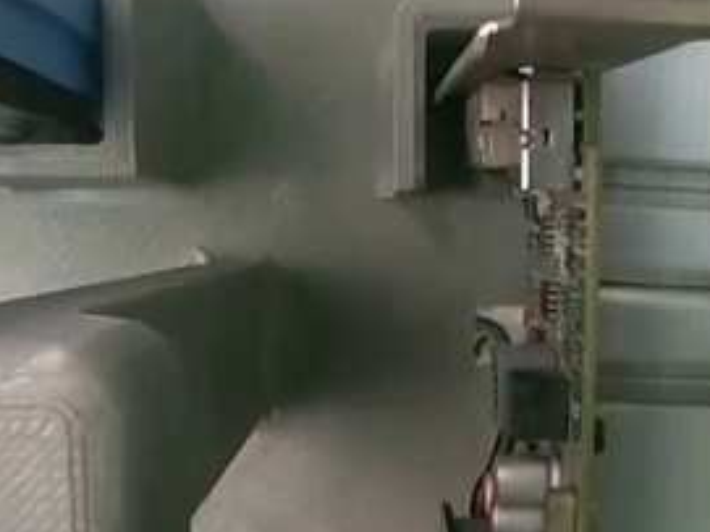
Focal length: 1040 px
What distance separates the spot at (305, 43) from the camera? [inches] I'd say 7.9 in.
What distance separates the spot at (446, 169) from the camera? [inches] I'd say 6.6 in.
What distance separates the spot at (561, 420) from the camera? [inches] I'd say 5.0 in.
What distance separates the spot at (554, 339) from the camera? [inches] I'd say 5.5 in.
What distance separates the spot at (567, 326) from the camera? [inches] I'd say 5.1 in.
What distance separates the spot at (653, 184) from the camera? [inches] I'd say 8.0 in.
